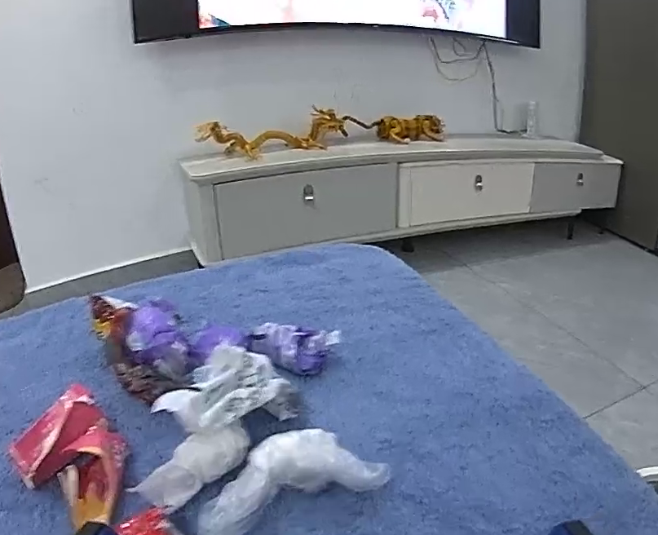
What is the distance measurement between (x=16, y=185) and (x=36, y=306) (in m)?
0.430

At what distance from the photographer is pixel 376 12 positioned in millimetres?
1580

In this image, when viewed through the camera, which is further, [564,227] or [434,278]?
[564,227]

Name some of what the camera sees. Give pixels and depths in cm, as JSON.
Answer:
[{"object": "desk", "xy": [422, 400], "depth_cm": 32.9}]

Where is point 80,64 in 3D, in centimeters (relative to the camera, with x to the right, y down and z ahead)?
(-75.7, -67.6, 134.2)

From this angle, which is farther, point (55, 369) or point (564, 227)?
point (564, 227)

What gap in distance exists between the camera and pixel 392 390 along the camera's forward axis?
340 mm

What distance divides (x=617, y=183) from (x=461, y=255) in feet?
3.090

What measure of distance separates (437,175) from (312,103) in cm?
49.1

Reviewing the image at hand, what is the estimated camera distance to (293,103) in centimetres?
165.5

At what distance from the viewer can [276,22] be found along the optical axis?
146.9cm

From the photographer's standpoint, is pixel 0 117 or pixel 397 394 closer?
pixel 397 394

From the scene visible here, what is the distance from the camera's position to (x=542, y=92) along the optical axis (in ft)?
6.746

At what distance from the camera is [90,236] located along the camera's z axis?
5.116 ft

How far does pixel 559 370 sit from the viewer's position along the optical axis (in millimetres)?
1155

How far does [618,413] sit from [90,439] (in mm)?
1117

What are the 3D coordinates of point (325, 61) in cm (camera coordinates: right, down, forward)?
(-1.2, -72.3, 164.0)

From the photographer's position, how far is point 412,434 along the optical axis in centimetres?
29.9
